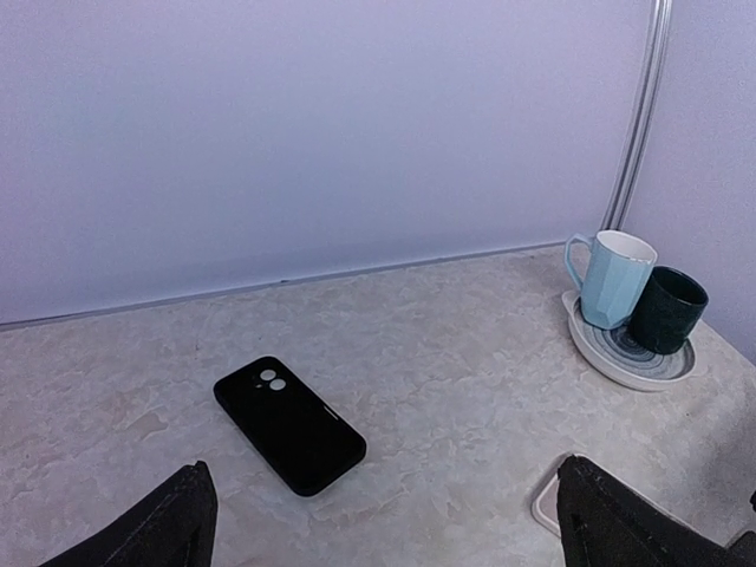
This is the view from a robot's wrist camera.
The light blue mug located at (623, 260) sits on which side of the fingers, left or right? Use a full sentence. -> To reach the light blue mug located at (623, 260), the hand has to go right.
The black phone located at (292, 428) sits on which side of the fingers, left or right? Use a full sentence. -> To reach the black phone located at (292, 428), the hand has to go left.
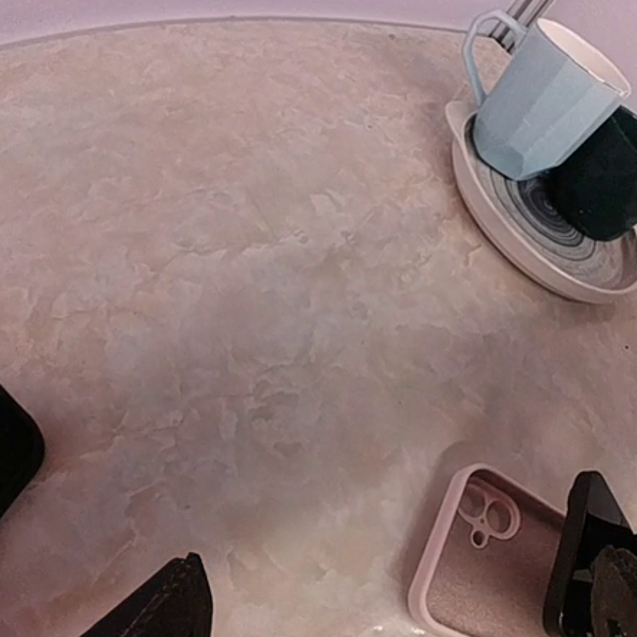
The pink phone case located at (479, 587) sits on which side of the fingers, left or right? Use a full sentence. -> To reach the pink phone case located at (479, 587), the hand has to go right.
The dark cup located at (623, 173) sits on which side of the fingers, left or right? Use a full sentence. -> To reach the dark cup located at (623, 173), the hand has to go right.
